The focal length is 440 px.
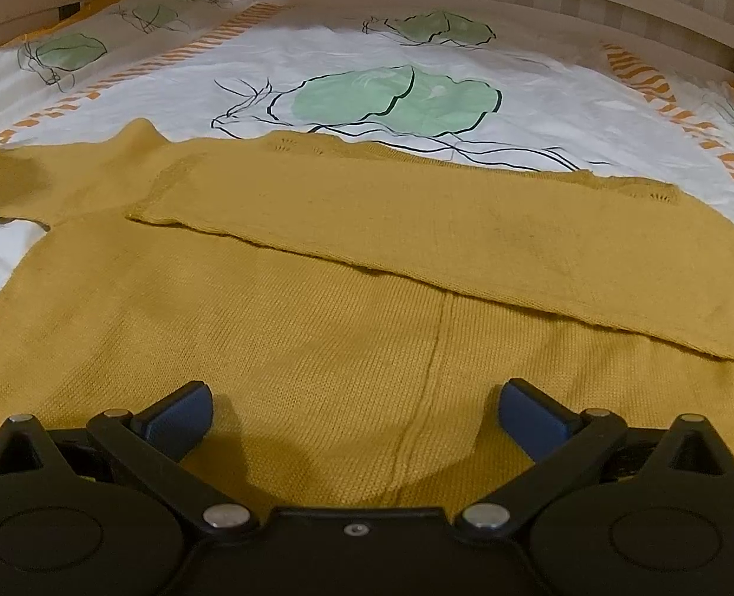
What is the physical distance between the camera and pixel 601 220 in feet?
0.656

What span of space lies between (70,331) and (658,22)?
50.26 inches

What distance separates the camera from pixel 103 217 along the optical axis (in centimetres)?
20.1

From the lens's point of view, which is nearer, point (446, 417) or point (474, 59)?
point (446, 417)

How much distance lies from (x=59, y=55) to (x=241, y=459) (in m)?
0.805

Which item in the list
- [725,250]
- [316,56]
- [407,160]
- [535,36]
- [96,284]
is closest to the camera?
[96,284]

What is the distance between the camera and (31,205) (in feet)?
0.698

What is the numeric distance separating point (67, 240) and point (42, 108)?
0.444 m

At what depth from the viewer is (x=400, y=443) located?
11.1 centimetres

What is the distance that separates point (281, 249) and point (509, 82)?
433mm

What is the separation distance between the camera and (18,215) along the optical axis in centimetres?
20.5

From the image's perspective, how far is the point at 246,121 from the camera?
0.344m

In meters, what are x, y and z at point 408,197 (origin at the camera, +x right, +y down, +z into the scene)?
(0.021, -0.051, 0.217)

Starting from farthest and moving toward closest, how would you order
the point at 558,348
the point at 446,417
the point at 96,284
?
1. the point at 96,284
2. the point at 558,348
3. the point at 446,417

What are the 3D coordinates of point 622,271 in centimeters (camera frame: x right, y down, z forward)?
(11.2, -1.1, 16.8)

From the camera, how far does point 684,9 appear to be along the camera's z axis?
0.697m

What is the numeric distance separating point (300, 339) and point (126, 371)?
0.195 feet

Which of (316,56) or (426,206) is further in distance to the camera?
(316,56)

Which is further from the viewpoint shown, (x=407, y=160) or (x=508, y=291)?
(x=407, y=160)

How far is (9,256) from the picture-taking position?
17.8cm

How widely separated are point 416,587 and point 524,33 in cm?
100.6

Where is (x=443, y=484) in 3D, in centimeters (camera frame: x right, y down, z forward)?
(1.9, 4.7, 10.3)

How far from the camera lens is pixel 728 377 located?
0.122 m
